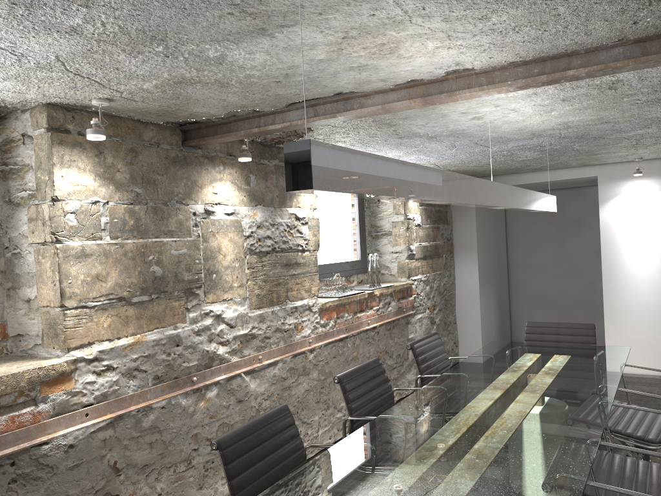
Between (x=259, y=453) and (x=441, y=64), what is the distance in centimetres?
161

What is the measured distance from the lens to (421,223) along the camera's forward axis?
5852 millimetres

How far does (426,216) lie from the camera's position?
19.8 ft

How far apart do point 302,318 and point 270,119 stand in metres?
1.60

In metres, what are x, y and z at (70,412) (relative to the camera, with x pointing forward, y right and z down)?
(2.41, -1.10, 0.69)

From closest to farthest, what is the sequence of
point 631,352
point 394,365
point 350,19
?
point 350,19 < point 394,365 < point 631,352

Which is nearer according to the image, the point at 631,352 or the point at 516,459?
the point at 516,459

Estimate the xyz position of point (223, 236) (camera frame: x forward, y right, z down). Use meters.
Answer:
(3.29, -0.62, -0.06)

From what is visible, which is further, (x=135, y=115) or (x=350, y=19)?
(x=135, y=115)

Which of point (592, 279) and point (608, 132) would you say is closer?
point (608, 132)

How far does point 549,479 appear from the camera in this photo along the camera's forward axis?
6.03ft

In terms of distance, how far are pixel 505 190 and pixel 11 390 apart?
2.30m

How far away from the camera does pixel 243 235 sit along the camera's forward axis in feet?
11.3

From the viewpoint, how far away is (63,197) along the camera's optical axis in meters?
2.44

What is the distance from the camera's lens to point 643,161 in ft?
18.7

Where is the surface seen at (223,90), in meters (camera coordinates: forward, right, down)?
(2.34, -0.44, -0.65)

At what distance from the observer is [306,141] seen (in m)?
1.28

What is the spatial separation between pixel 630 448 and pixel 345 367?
2499 millimetres

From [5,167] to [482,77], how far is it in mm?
2090

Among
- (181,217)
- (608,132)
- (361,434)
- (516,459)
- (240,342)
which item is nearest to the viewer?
(516,459)

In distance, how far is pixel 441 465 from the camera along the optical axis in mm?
1994

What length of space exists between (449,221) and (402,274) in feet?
4.44

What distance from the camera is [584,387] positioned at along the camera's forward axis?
9.40 ft
